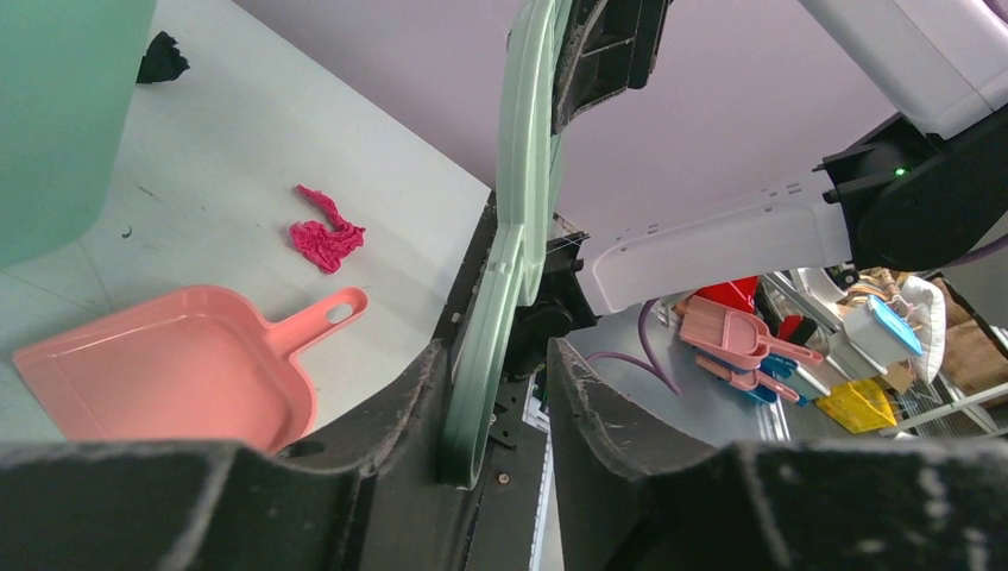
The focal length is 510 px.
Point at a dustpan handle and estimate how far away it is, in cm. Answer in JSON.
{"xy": [298, 332], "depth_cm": 38.6}
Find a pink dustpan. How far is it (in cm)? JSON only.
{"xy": [180, 369], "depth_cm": 34.8}
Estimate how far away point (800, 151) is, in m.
0.655
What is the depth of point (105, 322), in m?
0.326
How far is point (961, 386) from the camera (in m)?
3.367
